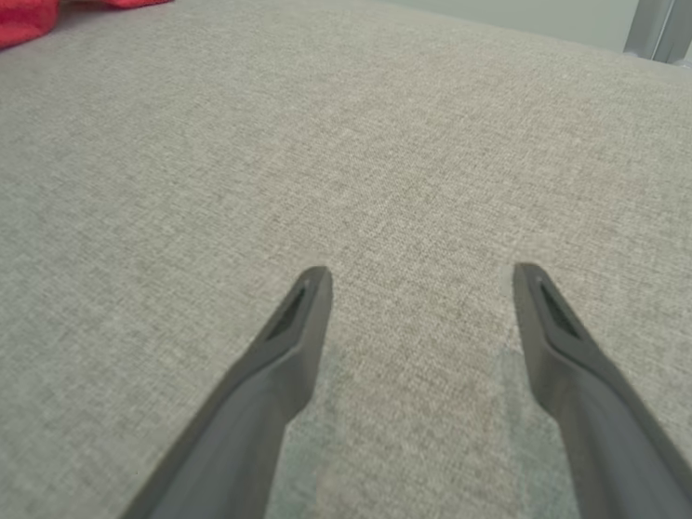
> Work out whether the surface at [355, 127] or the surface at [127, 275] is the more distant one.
The surface at [355, 127] lies farther out.
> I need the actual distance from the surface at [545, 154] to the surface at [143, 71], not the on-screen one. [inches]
8.0 inches
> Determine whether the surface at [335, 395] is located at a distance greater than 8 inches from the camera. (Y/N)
N
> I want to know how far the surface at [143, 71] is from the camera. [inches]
About 9.6 inches from the camera.
